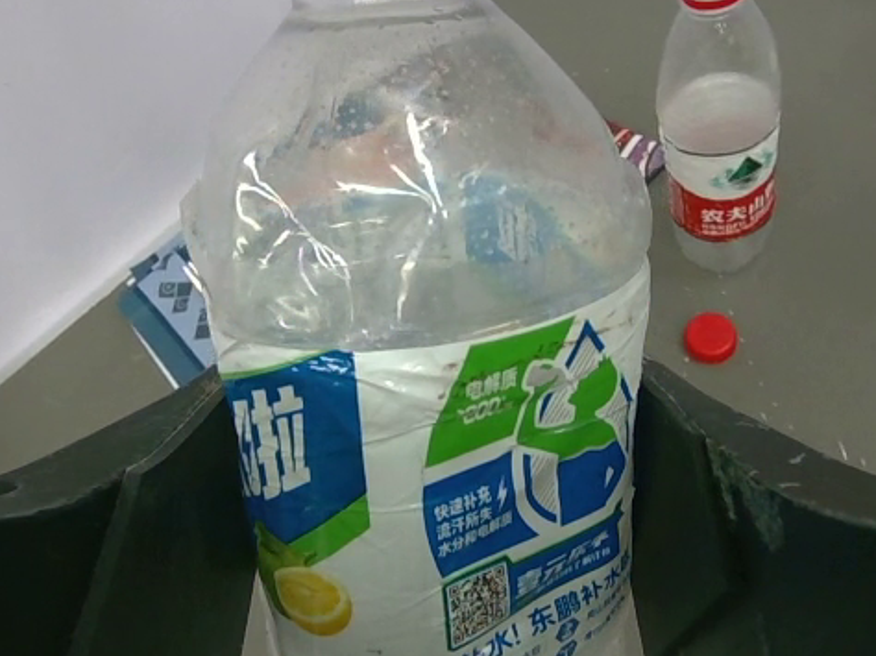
Holding the red plastic cap seen at (710, 339) in place, does the gripper have to shift left to align with it horizontally? (yes/no) No
In the photo, does the red plastic cap seen at (710, 339) lie right or left of the bottle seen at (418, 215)? Right
Relative to the red plastic cap seen at (710, 339), is the bottle up or down in the image? Up
If the bottle stays put, does the red plastic cap seen at (710, 339) need a nudge closer to the camera or farther from the camera to meet it? Closer
